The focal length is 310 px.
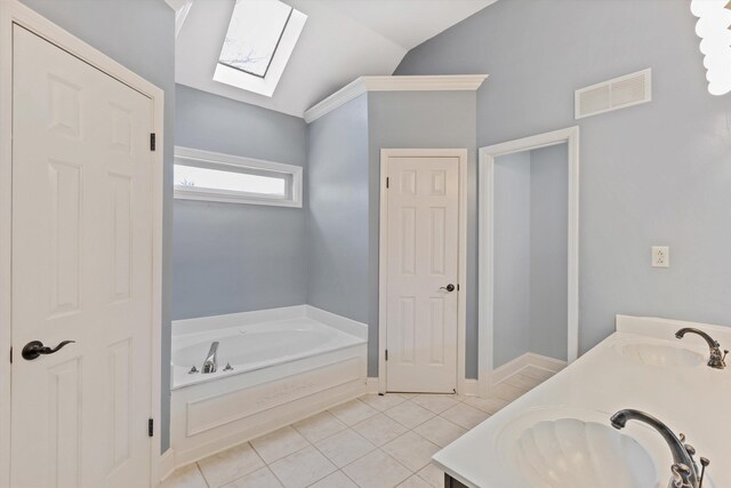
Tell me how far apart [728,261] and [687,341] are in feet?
1.46

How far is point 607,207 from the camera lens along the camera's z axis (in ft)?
6.40

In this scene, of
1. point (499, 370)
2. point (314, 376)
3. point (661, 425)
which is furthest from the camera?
point (499, 370)

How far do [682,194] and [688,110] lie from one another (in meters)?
0.44

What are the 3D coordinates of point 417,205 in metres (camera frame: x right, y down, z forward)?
(0.45, -0.34, 2.72)

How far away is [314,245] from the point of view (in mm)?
3439

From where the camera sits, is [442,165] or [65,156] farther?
[442,165]

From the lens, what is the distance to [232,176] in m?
3.13

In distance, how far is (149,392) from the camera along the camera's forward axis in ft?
5.42

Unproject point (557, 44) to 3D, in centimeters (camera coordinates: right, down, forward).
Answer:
(135, -140, 220)

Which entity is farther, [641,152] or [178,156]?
[178,156]

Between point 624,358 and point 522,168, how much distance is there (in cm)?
217

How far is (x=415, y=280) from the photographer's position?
2.73 metres

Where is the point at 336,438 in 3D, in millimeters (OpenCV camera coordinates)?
(-195, 1302, 2105)

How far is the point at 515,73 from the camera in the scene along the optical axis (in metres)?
2.44

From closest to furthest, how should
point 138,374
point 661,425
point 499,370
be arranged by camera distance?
point 661,425
point 138,374
point 499,370

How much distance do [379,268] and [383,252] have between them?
0.14 metres

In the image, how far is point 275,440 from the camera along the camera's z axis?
2084 mm

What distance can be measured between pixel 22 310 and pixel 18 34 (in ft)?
3.13

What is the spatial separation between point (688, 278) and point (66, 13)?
3126mm

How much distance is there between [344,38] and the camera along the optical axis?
290 cm

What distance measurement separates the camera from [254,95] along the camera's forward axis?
3084 mm

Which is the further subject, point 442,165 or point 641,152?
point 442,165
